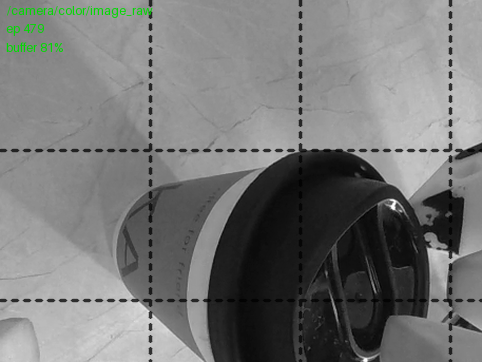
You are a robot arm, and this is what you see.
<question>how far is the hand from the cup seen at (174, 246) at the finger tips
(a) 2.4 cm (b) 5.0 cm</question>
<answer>(b)</answer>
